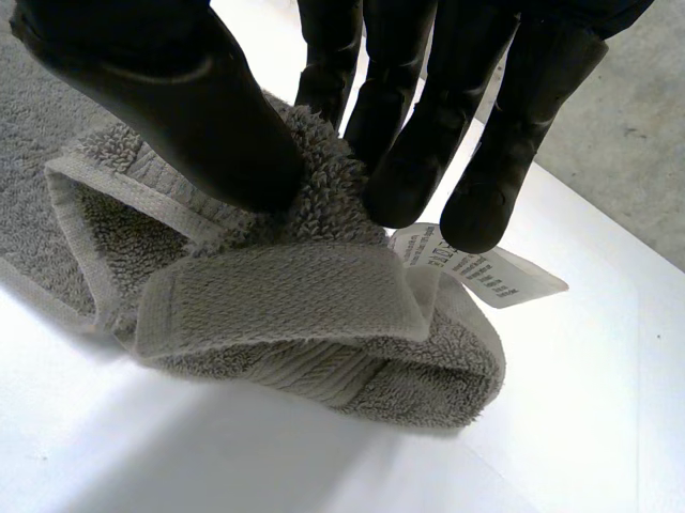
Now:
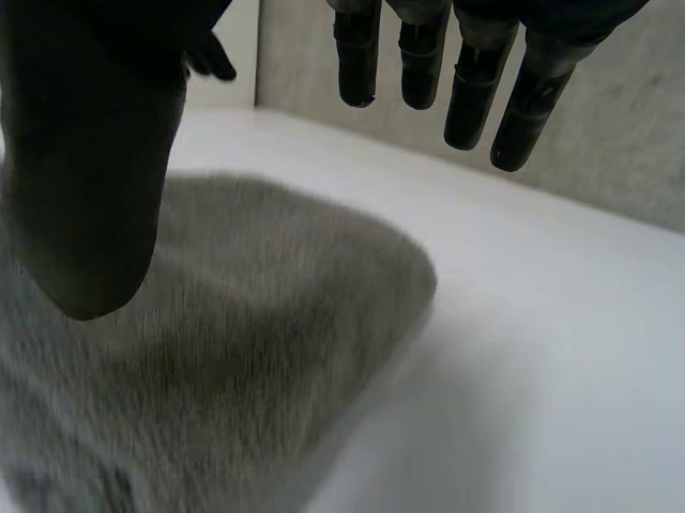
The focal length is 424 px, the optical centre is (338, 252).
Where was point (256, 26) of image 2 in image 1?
out of view
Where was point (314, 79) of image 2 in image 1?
out of view
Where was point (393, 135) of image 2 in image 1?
out of view
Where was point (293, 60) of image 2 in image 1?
out of view
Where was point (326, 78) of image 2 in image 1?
out of view
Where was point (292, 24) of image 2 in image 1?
out of view
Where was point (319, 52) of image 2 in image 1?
out of view
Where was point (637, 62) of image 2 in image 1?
out of view
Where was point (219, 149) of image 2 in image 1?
out of view
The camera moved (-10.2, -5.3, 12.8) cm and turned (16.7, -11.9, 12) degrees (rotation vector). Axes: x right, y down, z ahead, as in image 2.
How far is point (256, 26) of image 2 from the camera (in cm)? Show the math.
In image 1: out of view, so can't triangulate
Depth ≈ 86.1 cm
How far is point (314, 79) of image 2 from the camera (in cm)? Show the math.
In image 1: out of view, so can't triangulate
Depth ≈ 82.6 cm
